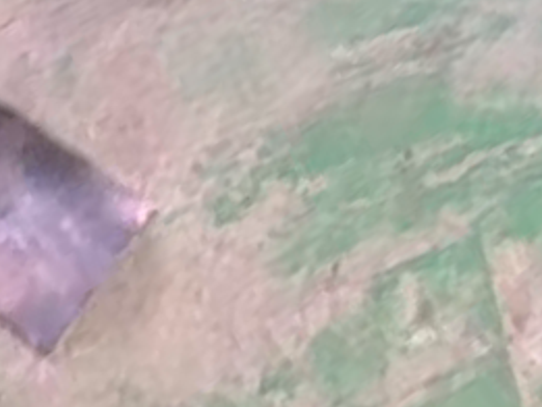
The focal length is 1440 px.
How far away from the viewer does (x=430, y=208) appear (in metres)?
0.564

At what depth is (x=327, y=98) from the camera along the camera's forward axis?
569mm

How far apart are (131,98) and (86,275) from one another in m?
0.072

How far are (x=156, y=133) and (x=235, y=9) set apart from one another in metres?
0.060

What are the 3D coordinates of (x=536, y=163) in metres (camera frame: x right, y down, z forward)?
(0.103, -0.016, 0.570)

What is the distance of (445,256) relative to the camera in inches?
22.08

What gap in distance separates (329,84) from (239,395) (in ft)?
0.414

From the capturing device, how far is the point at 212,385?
1.803ft

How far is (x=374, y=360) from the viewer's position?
1.824ft

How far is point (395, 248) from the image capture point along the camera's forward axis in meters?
0.560

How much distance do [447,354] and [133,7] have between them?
18.2 centimetres

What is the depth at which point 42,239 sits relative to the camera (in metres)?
0.548

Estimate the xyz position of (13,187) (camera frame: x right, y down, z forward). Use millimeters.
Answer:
(-99, -6, 550)

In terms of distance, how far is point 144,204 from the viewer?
55.2cm

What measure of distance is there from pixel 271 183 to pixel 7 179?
102mm

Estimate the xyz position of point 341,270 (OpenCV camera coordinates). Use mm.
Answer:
(27, 26, 559)

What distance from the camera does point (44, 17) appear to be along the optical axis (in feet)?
1.851

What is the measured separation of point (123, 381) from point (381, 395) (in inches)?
3.83
